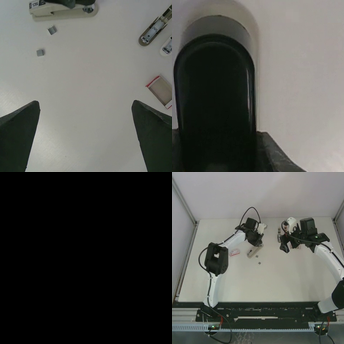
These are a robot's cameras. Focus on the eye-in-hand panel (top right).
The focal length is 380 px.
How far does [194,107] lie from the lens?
12.3 cm

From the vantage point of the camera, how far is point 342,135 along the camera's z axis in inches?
7.77

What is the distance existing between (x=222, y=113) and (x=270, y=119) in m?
0.069

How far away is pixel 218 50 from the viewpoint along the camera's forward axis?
0.116 meters

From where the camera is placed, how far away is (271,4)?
176 millimetres

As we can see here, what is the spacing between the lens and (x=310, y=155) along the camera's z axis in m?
0.198

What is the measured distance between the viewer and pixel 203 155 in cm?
13.2

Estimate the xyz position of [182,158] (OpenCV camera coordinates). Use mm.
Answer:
(-22, 21, 109)

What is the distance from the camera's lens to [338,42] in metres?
0.184

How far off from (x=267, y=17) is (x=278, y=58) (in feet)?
0.065

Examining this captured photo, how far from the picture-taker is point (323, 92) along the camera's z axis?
7.48 inches

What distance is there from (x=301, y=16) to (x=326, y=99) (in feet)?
0.143

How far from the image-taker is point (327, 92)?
0.190 m

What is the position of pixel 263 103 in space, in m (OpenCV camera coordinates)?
(0.002, 0.009, 0.187)

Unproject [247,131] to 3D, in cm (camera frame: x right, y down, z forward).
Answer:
(-0.4, 1.5, 12.8)
